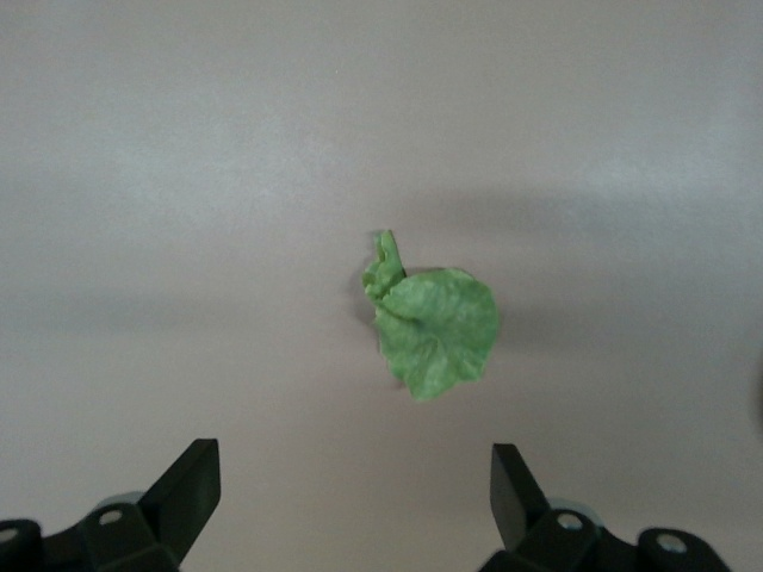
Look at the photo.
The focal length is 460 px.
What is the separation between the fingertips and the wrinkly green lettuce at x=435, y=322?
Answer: 21.2cm
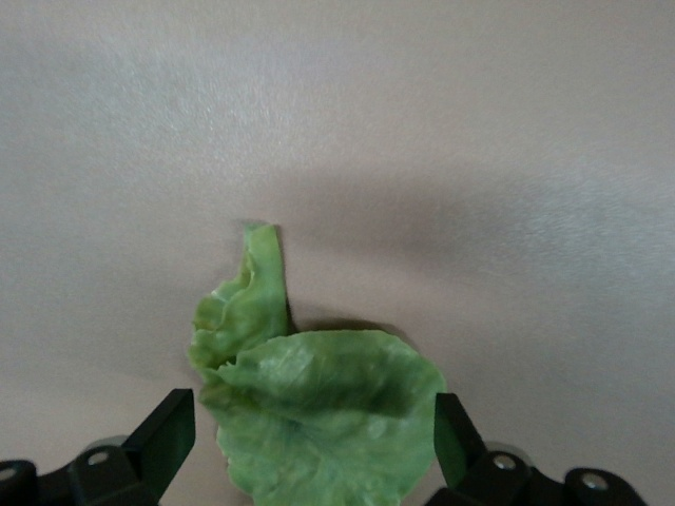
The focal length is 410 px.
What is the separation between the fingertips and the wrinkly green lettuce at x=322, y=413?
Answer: 0.6cm
